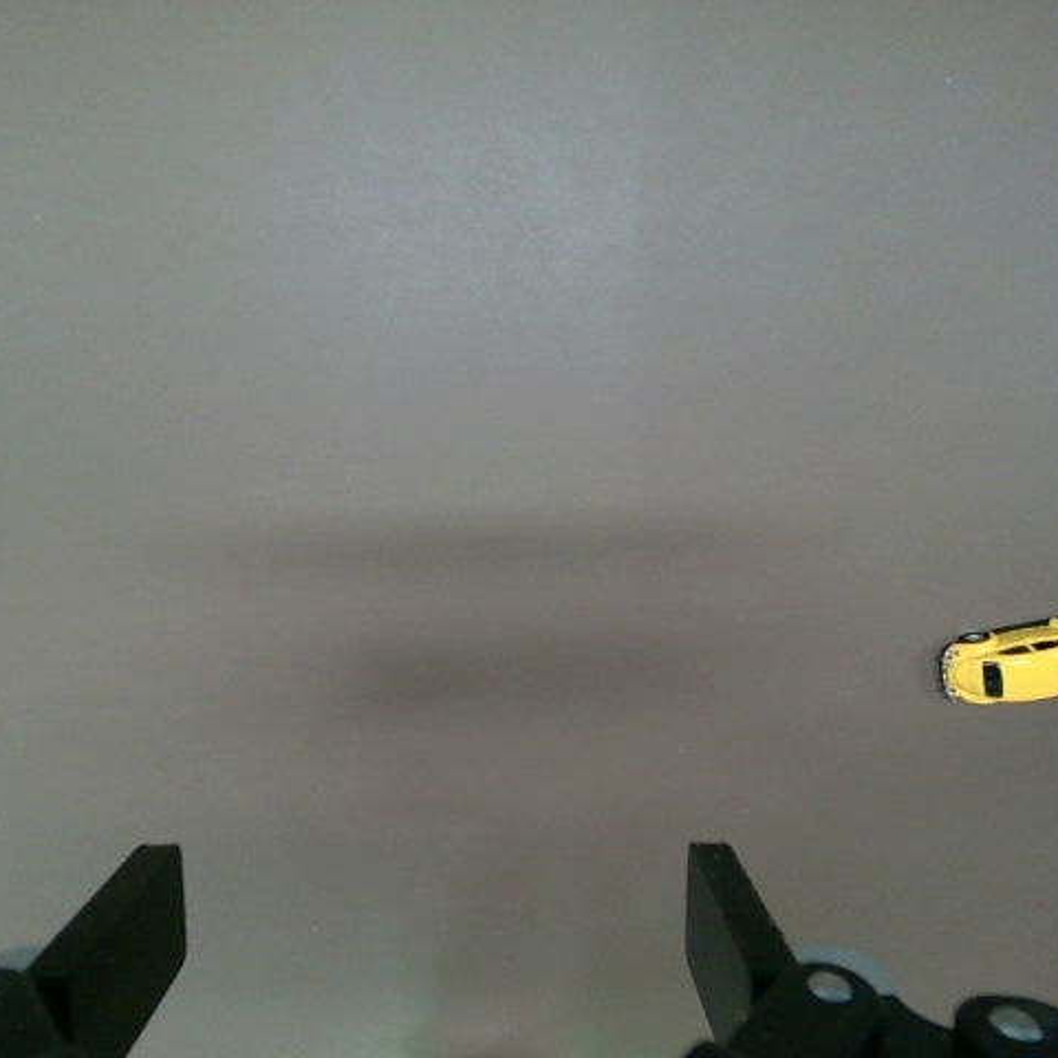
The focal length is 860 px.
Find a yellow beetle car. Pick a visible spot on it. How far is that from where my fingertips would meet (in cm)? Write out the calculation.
Where the fingertips would meet: at (438, 861), depth ≈ 16.4 cm
Yellow beetle car: at (1030, 657), depth ≈ 55.5 cm
Ahead = object depth - fingertip depth = 55.5 - 16.4 = 39.1 cm
Right of the fingertips ≈ 36.4 cm
Down from the fingertips ≈ 1.6 cm
Straight-line distance = √(ahead² + right² + down²) = √(39.1² + 36.4² + 1.6²) = 53.4 cm
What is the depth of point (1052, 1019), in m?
0.09
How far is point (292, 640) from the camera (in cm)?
59.2
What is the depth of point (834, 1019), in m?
0.10
